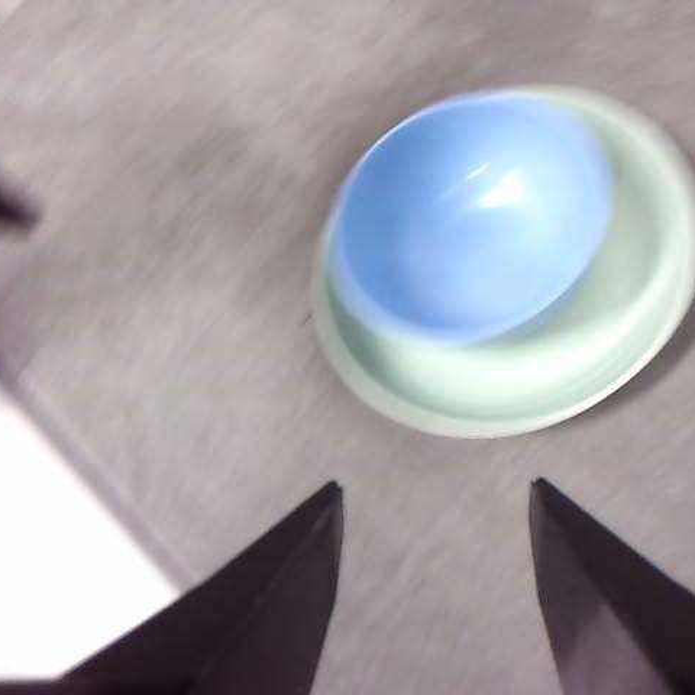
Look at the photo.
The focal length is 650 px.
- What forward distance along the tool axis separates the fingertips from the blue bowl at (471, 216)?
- 26.5 centimeters
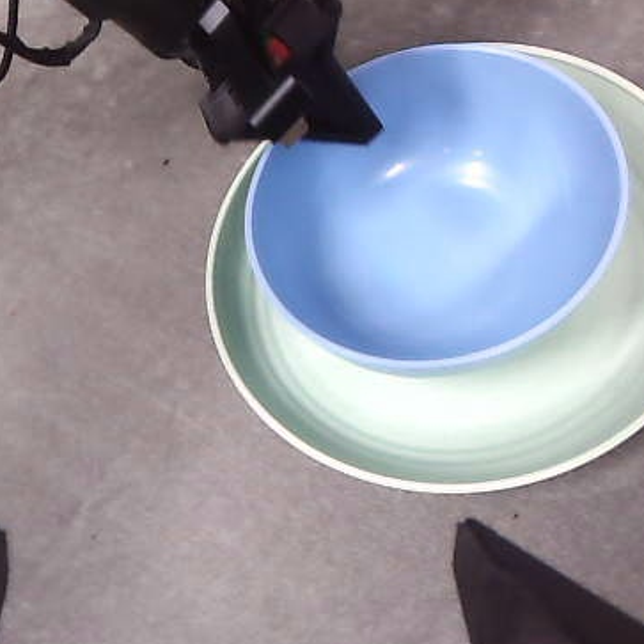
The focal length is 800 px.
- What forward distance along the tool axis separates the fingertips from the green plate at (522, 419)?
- 17.5 centimeters
